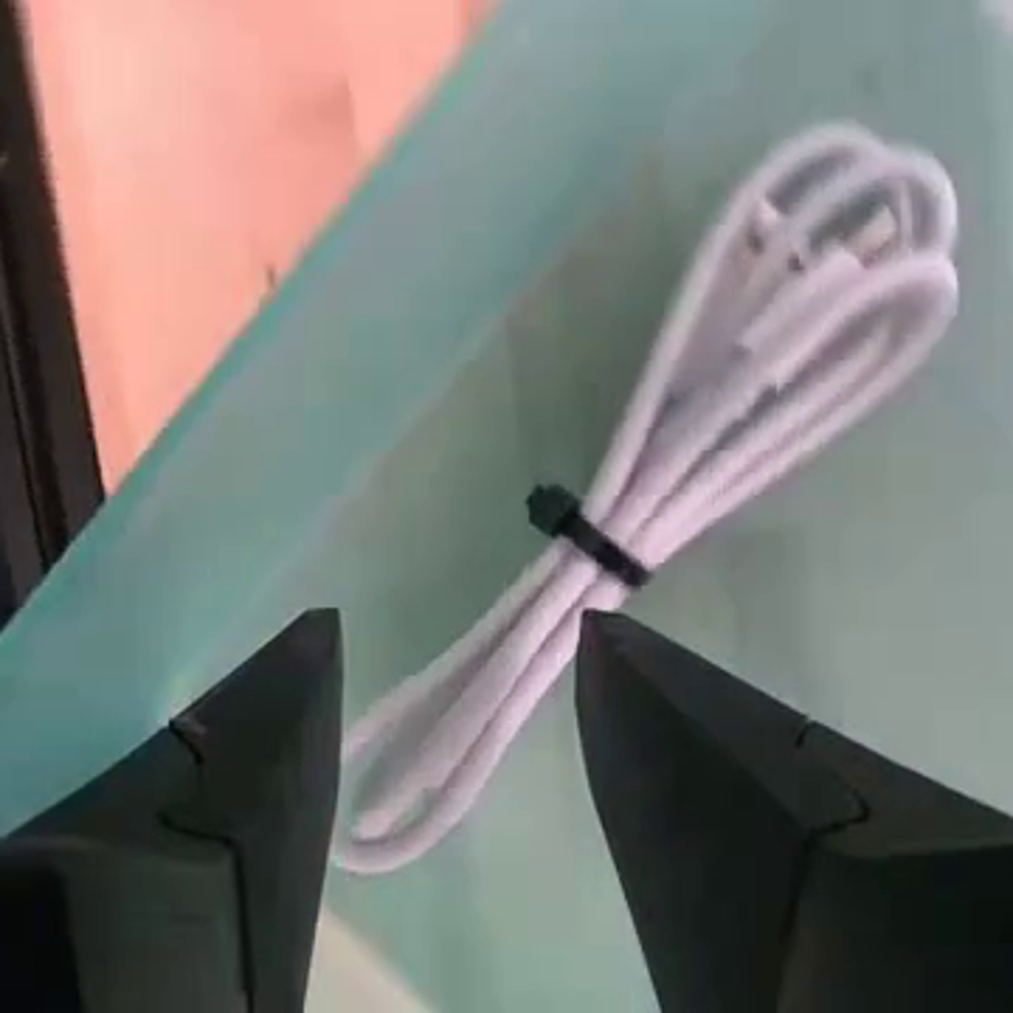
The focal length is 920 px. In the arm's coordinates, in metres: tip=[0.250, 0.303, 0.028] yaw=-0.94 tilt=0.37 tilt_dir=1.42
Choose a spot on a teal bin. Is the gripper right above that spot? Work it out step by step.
Teal bin: pixel (1003, 589)
Going straight down, the gripper lands at: (502, 617)
Offset right in the picture ≈ 0.068 m
Offset up in the picture ≈ 0.003 m
Picture right, in the arm's axes = (cos(yaw), sin(yaw)) = (cos(-0.94), sin(-0.94)) = (0.590, -0.808)
Picture up, in the arm's axes = (-sin(yaw), cos(yaw)) = (0.808, 0.590)
Move = offset right * picture right + offset up * picture up = 0.068 * (0.590, -0.808) + 0.003 * (0.808, 0.590) = (0.043, -0.053) m
New position = tip + move = (0.250, 0.303) + (0.043, -0.053) = (0.293, 0.250) m
Length of the move = sqrt(0.043^2 + (-0.053)^2) = 0.068 m
Lined up (within 0.02 m)? 0.068 >= 0.02, so no
